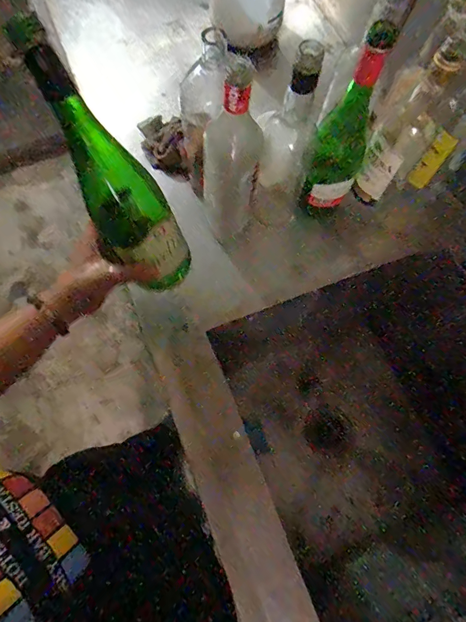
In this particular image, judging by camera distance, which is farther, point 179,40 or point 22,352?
point 179,40

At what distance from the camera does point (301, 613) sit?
0.466 meters

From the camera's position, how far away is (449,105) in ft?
1.754

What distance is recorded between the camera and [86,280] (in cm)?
43.6

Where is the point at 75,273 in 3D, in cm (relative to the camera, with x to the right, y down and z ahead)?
(-18.0, -4.3, 42.7)

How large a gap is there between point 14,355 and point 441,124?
65.4 centimetres

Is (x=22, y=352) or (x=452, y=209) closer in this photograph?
(x=22, y=352)

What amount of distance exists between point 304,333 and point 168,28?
747 mm

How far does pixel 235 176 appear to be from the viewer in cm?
57.4

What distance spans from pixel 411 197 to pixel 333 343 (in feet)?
0.885

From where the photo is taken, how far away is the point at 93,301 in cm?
45.1

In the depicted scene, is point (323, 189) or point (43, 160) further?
point (323, 189)

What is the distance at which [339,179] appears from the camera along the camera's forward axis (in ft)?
1.924

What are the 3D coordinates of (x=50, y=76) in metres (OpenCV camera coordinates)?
(-0.146, -0.187, 0.299)

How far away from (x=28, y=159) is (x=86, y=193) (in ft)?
0.213

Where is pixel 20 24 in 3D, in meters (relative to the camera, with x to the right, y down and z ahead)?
(-0.145, -0.195, 0.254)

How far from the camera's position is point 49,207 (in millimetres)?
377

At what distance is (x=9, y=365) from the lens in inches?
16.39

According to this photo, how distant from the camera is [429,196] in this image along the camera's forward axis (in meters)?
0.598

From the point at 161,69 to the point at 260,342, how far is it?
683 mm

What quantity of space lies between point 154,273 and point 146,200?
0.289 ft

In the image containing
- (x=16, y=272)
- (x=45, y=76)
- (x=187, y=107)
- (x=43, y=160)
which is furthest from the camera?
(x=187, y=107)

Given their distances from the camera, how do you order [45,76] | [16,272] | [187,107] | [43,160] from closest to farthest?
[45,76]
[43,160]
[16,272]
[187,107]
